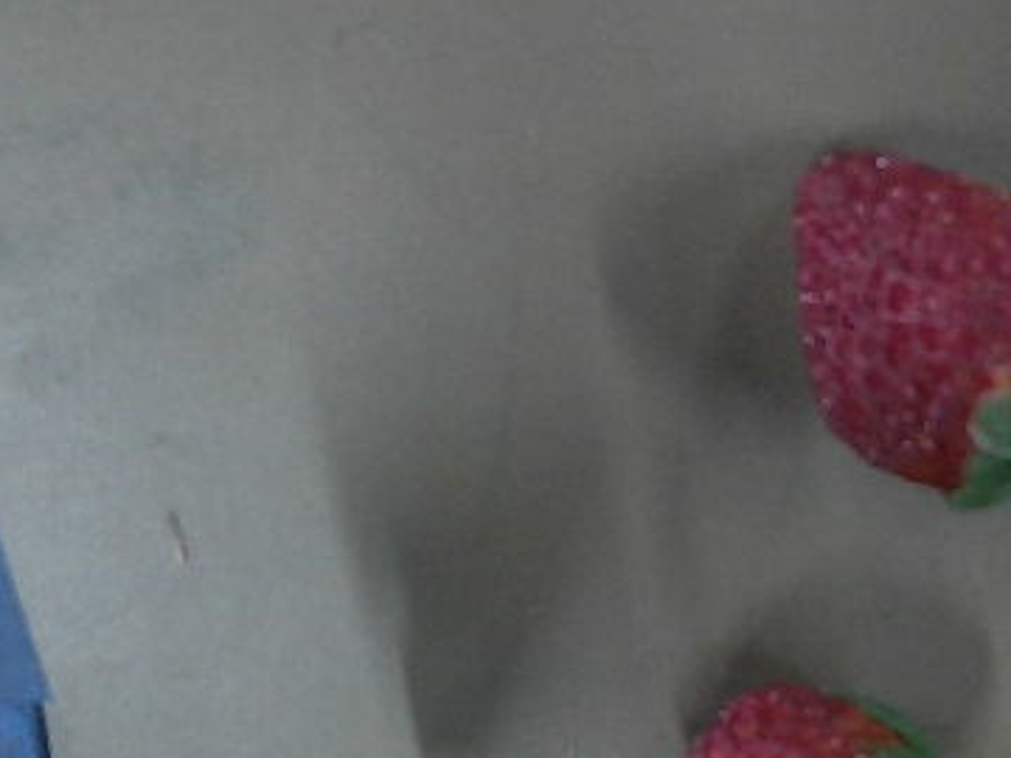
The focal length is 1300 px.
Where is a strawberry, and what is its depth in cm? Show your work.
Pixel: (973, 329)
Edge pixels: (905, 475), (1000, 192)
Apparent size = sqrt((1000 - 905)^2 + (475 - 192)^2) = 299 px
Physical size: about 2.9 cm
Depth = focal length * physical size / apparent size = 1300 * 2.9 / 299 = 12.6 cm
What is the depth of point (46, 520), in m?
0.150
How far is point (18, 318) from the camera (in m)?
0.143
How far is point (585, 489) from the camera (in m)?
0.154
